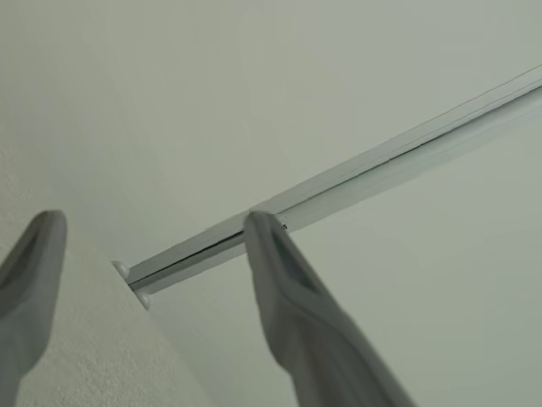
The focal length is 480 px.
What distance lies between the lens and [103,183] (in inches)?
27.40

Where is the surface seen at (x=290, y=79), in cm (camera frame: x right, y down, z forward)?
(2.5, -17.1, 67.2)

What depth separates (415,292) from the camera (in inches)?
33.17

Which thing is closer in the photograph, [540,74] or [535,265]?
[540,74]

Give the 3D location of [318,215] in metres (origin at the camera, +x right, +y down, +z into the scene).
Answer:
(0.070, 0.019, 0.768)

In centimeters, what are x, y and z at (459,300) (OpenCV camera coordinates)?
(30.1, 15.8, 85.8)

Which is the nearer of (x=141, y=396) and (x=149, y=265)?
(x=141, y=396)

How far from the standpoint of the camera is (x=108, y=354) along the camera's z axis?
13.86 inches

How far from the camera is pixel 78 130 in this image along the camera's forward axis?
2.155 ft

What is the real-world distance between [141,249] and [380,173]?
15.16 inches

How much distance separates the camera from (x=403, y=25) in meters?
0.666

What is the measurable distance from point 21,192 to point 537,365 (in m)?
0.924

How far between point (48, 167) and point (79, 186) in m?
0.055

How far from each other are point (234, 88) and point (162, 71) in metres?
0.103

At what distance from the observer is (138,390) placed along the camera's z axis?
0.368 m

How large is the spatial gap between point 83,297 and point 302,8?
0.471m

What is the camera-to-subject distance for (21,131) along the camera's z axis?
2.109ft

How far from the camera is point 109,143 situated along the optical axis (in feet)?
2.202

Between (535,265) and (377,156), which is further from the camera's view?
(535,265)

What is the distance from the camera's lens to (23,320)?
0.235 ft

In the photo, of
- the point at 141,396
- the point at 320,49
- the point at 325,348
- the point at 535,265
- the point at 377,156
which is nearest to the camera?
the point at 325,348

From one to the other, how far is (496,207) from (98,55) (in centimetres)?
62.8

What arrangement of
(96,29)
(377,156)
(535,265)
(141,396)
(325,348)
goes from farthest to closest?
(535,265)
(377,156)
(96,29)
(141,396)
(325,348)
